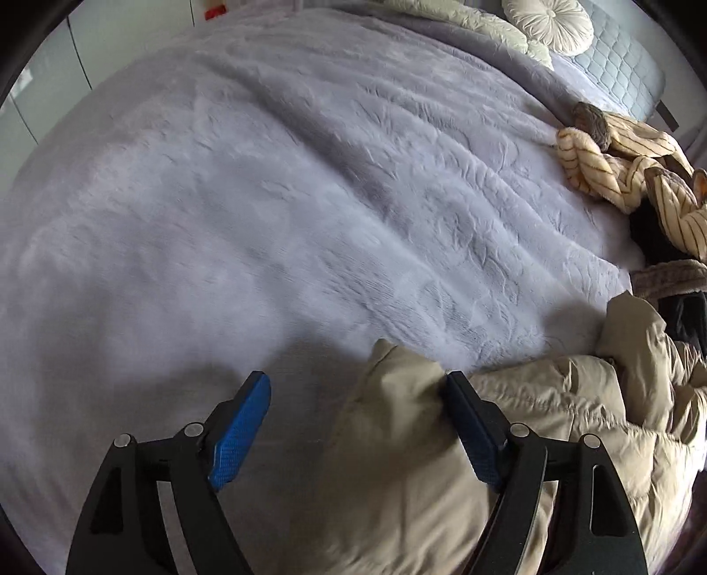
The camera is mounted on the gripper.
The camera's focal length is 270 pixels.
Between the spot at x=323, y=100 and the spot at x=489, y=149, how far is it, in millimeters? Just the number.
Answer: 168
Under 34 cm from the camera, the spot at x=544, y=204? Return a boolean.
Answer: true
